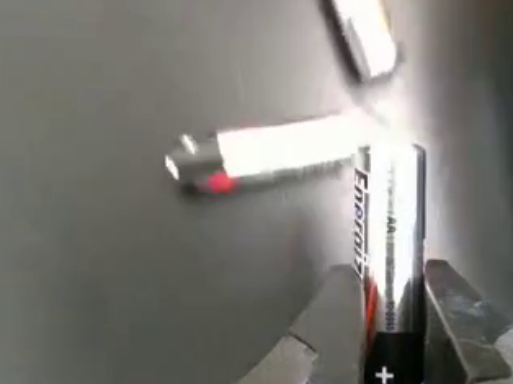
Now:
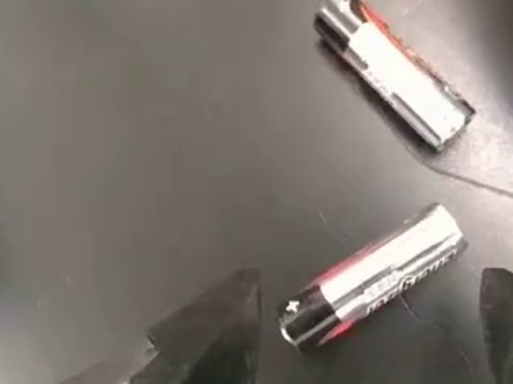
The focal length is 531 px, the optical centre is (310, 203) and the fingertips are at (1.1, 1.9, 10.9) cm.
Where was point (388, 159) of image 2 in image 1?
[318, 68]
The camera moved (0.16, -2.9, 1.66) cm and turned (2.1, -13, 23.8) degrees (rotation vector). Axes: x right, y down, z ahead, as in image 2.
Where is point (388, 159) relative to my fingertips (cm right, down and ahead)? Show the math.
Same point in image 1: (318, 68)
Lens distortion: small
Without the rotation = (318, 68) rotated by (-2.1, 13, -23.8) degrees = (384, 69)
Shift in y = 69 - 159 = -90 px
Pixels from centre = 69 - 203 = -134 px
Depth = (focal length * move down - pixels from centre * move ahead) / shift = (531 * (-2.9) - (-134) * 1.66) / (-90) = (-1539.9 - (-222.44)) / (-90) = -1317.46 / (-90) = 14.6 cm
Right of the camera = (x - centre x) * depth / focal length = (388 - 310) * 14.6 / 531 = 2.1 cm
Down from the camera = (y - centre y) * depth / focal length = (159 - 203) * 14.6 / 531 = -1.2 cm
From the fingertips = (right, down, depth) - fingertips = (2.1, -1.2, 14.6) - (1.1, 1.9, 10.9) = (1.0, -3.1, 3.7) cm
Would closing now pinch that exact spot? no
